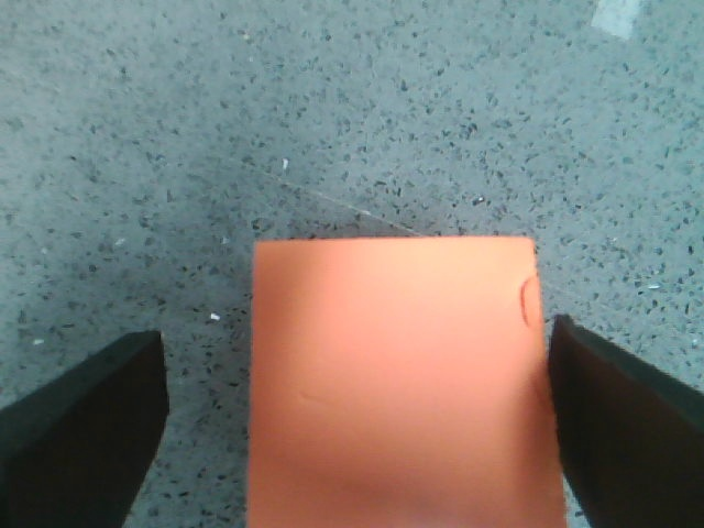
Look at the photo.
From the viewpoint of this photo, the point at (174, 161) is 18 cm away.
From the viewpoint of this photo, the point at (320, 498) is 10 cm away.
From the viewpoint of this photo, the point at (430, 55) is 20 cm away.
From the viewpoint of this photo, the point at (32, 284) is 17 cm away.
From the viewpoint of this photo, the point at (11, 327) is 17 cm away.
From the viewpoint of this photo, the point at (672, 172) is 19 cm away.
